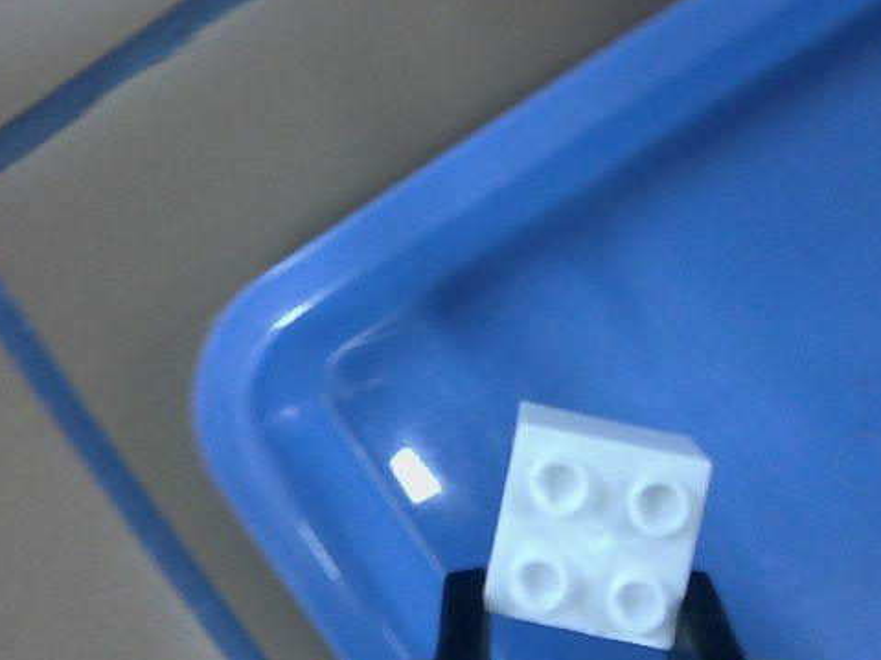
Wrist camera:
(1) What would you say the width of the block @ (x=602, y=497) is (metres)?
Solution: ~0.033 m
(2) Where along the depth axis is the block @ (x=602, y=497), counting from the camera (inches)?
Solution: ~5.5 in
